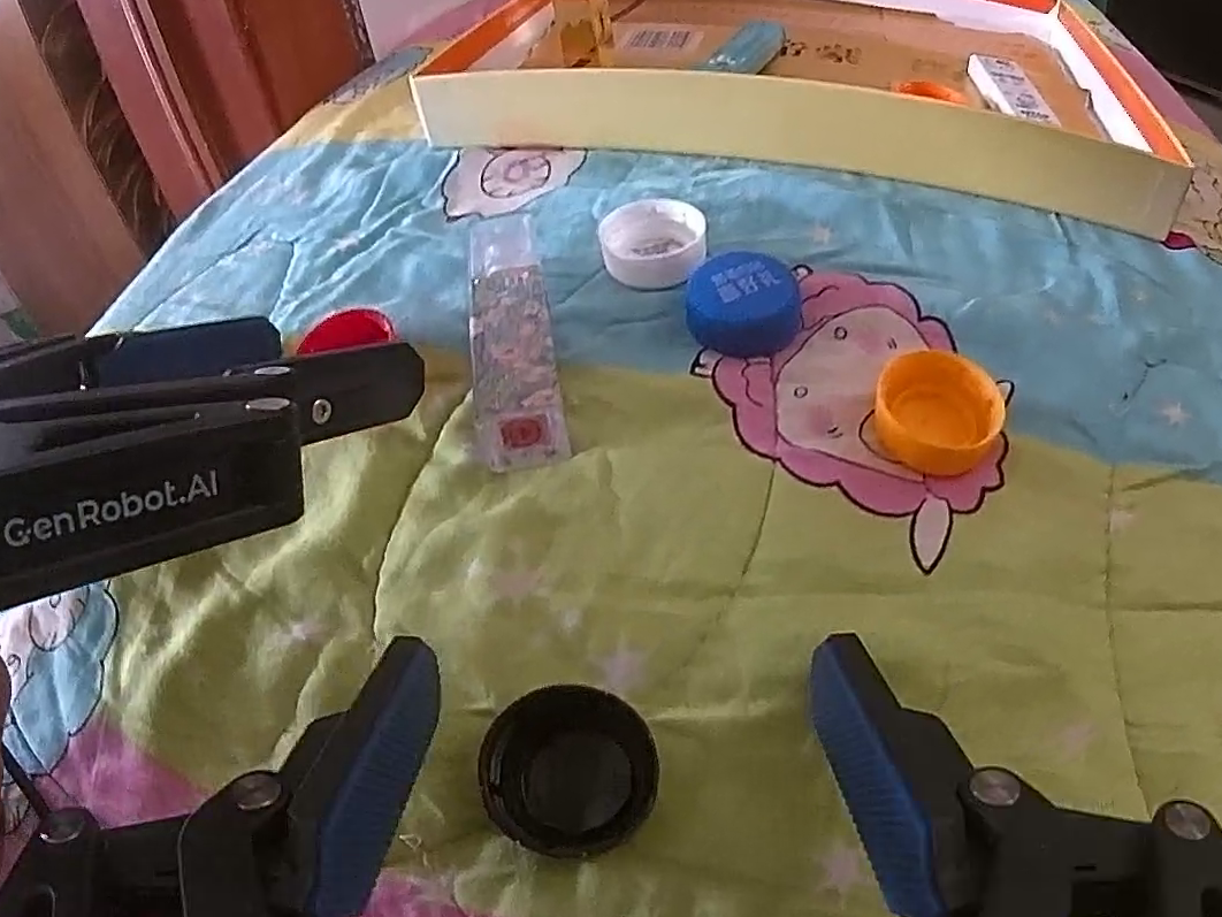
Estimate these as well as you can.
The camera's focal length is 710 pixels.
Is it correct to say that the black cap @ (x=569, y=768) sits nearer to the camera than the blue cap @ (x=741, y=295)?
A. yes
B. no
A
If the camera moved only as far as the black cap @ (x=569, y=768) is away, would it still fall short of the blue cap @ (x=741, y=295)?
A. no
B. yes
B
